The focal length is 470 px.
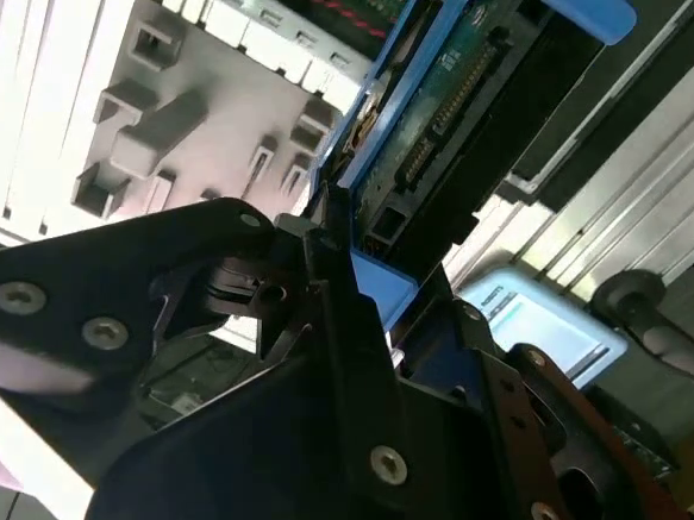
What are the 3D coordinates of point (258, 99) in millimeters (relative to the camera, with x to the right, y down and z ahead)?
(-83, -151, 444)

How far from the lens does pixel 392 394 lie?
7.6 cm

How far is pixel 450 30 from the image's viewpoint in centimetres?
12.9

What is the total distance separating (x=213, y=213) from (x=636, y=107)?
0.28 meters

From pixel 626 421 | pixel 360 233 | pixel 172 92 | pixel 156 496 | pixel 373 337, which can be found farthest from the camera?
pixel 626 421

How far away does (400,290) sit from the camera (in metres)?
0.13

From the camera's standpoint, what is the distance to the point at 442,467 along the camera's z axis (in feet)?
0.24

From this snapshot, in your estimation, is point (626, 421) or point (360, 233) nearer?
point (360, 233)

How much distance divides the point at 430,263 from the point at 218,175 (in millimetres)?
392

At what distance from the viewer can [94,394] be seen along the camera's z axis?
0.209 feet

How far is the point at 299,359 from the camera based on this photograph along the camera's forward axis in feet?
0.27

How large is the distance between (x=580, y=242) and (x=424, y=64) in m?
0.46

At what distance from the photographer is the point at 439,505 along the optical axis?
68 millimetres

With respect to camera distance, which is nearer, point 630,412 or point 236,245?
point 236,245

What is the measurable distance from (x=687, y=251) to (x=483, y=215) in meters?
0.24

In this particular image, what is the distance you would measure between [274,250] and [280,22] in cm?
19.7

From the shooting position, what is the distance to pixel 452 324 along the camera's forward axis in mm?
119

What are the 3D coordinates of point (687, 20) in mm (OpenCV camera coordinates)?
(187, -131, 257)

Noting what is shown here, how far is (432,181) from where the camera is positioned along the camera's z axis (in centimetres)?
12.4

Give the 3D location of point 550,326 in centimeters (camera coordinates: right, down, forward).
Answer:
(23.7, 7.8, 54.8)

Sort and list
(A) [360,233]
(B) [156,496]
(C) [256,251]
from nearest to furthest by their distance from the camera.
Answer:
(B) [156,496]
(C) [256,251]
(A) [360,233]

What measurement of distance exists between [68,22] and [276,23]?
0.28 m

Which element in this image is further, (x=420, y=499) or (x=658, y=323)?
(x=658, y=323)
